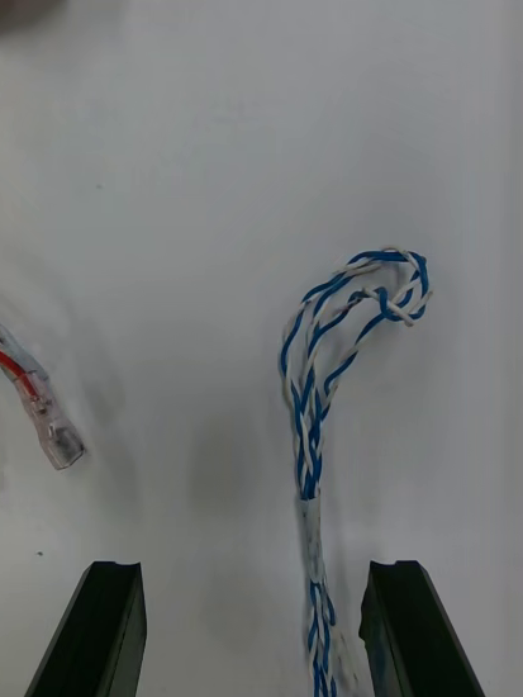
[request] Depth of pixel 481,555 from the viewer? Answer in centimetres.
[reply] Roughly 12.2 centimetres
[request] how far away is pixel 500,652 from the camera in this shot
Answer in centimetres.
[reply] Roughly 12.6 centimetres
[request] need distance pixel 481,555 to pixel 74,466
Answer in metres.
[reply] Roughly 0.101 metres
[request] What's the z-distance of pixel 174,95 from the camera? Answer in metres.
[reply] Roughly 0.106 metres
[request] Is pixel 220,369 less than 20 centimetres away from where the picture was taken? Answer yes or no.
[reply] Yes
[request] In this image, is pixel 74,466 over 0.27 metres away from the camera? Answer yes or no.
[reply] No
